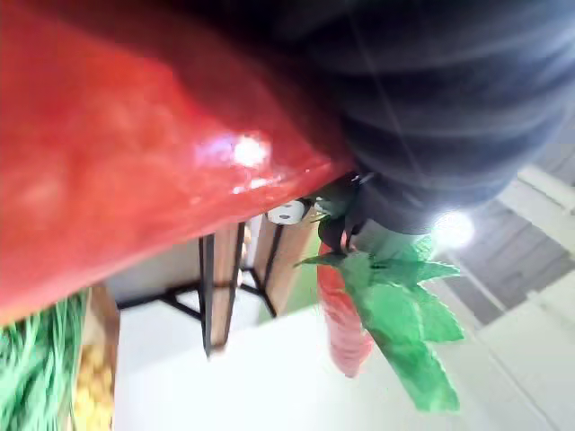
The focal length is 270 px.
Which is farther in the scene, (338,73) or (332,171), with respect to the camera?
(332,171)

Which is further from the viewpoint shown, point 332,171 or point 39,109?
point 332,171

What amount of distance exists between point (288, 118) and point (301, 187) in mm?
30

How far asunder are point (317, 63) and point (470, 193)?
0.07 metres

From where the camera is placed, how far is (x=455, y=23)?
0.07 metres

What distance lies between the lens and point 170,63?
3.04 inches

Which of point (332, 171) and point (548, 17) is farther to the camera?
point (332, 171)

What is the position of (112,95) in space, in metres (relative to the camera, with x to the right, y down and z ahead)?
(-0.052, -0.037, 0.077)

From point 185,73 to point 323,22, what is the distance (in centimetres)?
4.6

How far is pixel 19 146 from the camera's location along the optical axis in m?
0.07

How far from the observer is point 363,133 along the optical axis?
0.09 metres

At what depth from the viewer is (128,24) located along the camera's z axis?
7.5 centimetres

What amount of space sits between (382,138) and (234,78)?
0.166ft

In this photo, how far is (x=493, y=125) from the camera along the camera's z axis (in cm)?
7.0

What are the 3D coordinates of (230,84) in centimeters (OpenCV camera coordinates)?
(-2.1, -4.4, 8.6)

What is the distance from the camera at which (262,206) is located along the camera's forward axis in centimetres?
11.6

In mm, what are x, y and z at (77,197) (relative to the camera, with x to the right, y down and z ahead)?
(-60, -8, 75)

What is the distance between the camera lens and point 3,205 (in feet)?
0.21

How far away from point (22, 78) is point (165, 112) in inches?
1.27

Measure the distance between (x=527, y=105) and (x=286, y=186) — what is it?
85mm

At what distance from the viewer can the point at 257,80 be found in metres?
0.09
